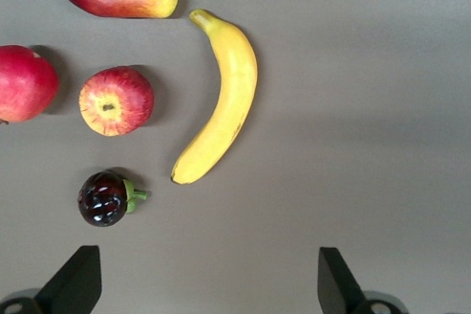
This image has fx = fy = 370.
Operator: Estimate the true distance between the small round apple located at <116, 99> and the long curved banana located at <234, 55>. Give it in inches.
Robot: About 4.9 inches, straight-line.
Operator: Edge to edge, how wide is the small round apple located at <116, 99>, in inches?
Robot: Around 2.9 inches, I'd say.
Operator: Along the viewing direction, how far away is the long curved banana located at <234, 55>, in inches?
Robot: Roughly 14.4 inches.
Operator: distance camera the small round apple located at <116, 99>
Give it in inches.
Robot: Looks like 14.2 inches.
